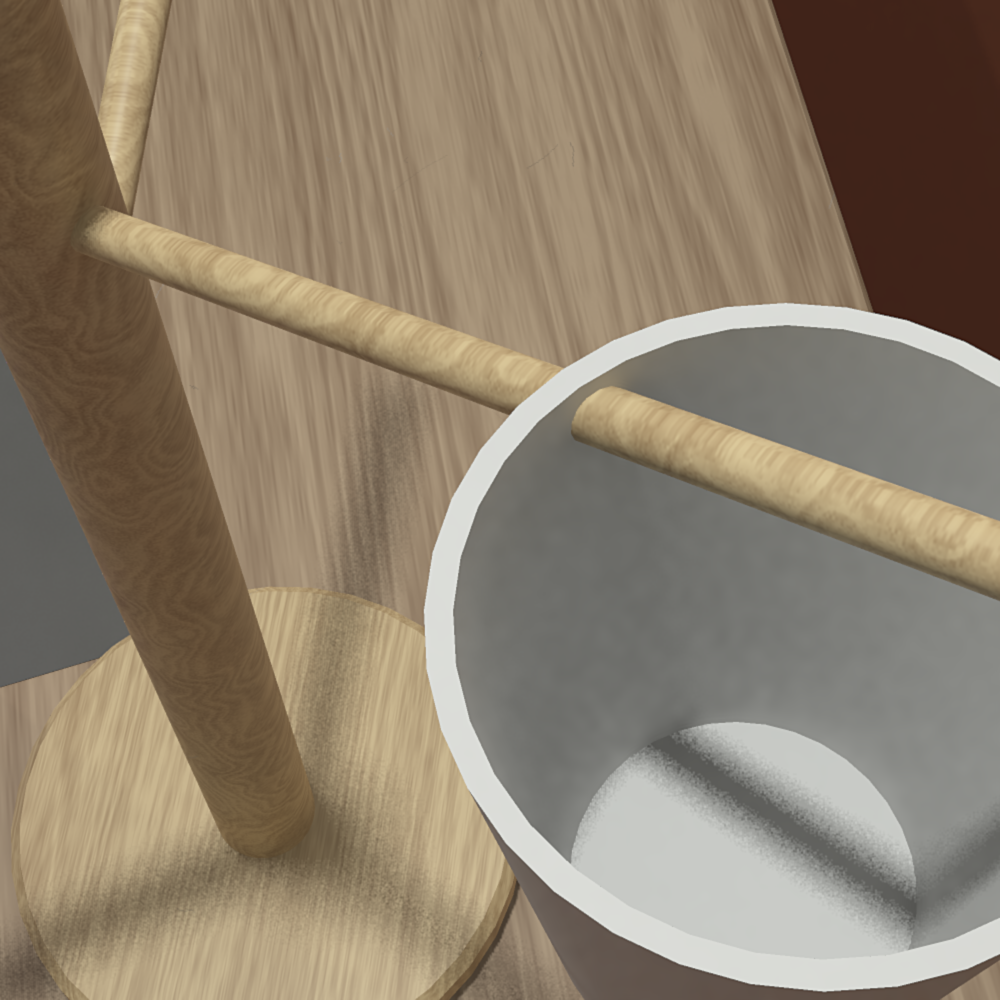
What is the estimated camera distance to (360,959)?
479 millimetres

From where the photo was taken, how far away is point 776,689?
276mm

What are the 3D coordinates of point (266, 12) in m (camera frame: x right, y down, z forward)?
(-0.079, -0.165, 0.656)

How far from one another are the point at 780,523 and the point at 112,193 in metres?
0.108

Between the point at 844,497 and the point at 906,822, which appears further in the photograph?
the point at 906,822

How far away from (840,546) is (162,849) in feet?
0.959

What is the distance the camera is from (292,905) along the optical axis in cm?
48.7

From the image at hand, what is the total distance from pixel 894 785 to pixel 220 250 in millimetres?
120

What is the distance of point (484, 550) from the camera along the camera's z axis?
0.694 feet

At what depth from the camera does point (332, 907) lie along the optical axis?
1.595ft

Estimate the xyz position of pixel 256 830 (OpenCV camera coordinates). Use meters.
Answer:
(-0.060, 0.081, 0.476)

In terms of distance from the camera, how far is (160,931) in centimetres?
48.4

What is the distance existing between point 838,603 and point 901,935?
0.049m

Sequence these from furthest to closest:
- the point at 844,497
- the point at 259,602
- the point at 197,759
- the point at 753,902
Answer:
the point at 259,602, the point at 197,759, the point at 753,902, the point at 844,497

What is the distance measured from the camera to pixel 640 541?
0.798ft

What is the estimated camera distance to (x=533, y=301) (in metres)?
0.594

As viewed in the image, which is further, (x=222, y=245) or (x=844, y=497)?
(x=222, y=245)

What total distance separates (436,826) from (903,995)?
314 mm

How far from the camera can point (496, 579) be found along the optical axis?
218 millimetres

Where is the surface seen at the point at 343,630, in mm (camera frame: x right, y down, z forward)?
(-42, 35, 524)

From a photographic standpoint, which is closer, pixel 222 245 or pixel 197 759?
pixel 197 759

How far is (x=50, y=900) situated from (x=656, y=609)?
28.2 centimetres

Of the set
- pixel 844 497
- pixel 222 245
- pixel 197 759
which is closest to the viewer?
pixel 844 497
